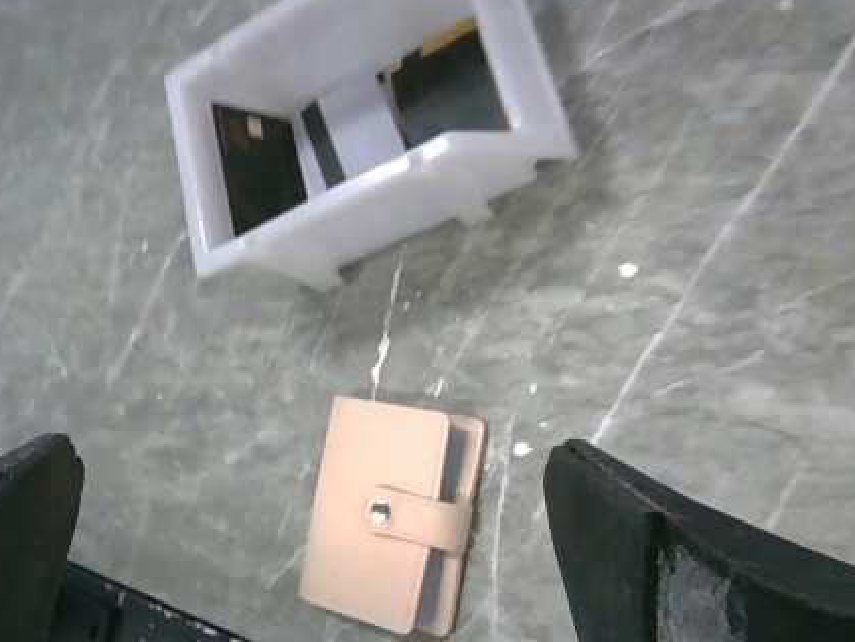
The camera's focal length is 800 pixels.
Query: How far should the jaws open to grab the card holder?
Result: 8.0 cm
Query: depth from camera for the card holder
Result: 38.3 cm
